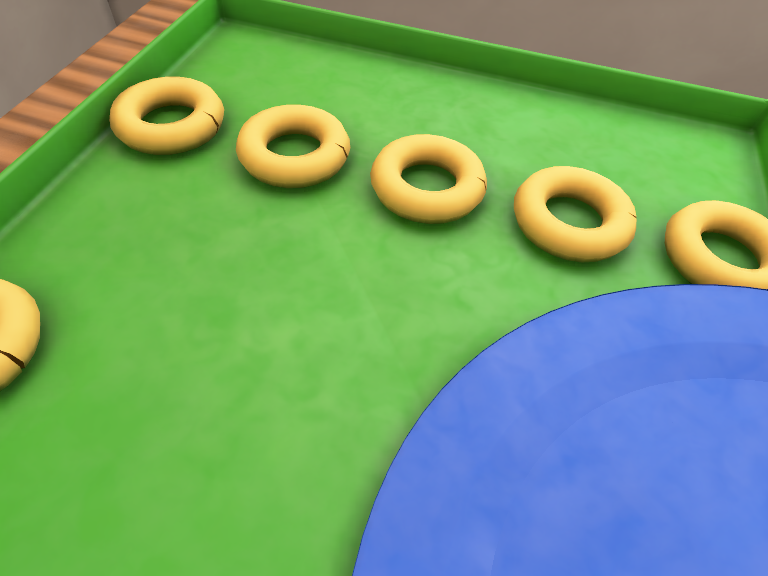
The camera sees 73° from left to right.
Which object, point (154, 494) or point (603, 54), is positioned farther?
point (603, 54)

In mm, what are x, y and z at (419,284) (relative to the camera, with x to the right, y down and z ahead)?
(32, -3, 477)

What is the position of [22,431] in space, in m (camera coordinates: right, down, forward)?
(-0.260, 0.103, 0.376)

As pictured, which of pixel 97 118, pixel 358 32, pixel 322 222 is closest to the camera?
pixel 322 222

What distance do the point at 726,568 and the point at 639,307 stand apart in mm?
191

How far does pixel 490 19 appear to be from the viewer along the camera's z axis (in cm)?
138.9

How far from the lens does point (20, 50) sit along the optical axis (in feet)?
4.72

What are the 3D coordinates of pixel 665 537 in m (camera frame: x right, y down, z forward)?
(0.179, 0.158, 0.331)

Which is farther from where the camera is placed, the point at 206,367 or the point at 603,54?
the point at 603,54

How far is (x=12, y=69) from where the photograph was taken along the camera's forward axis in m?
1.43

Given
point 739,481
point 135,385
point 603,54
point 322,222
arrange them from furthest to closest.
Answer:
point 603,54, point 322,222, point 135,385, point 739,481

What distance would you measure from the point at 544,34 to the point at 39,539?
4.862ft

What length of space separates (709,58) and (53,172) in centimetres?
146.4

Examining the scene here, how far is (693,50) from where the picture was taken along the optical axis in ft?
4.28

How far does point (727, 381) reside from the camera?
394mm

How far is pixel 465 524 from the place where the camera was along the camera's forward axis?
33.7cm

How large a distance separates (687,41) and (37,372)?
151.4cm

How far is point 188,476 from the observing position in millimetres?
364

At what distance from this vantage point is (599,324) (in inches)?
16.62

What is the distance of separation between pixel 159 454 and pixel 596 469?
0.31 metres

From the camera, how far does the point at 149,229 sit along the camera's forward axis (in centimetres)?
49.9

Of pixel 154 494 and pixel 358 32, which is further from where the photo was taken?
pixel 358 32

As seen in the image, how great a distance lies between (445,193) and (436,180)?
0.202 ft
